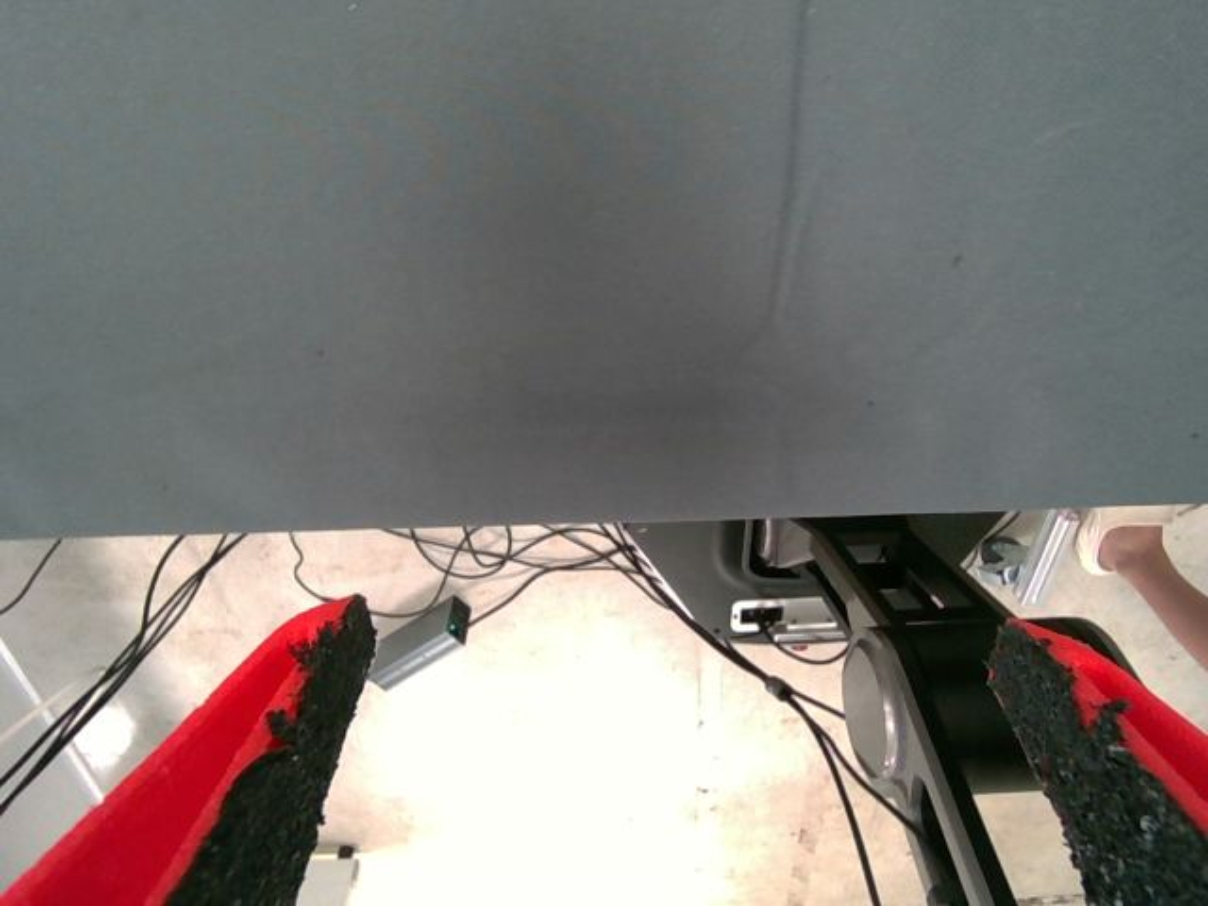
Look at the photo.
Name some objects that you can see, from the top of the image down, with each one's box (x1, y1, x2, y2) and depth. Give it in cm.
1. grey power adapter box: [368, 596, 470, 689], 134.4 cm
2. white power strip: [730, 596, 844, 644], 102.9 cm

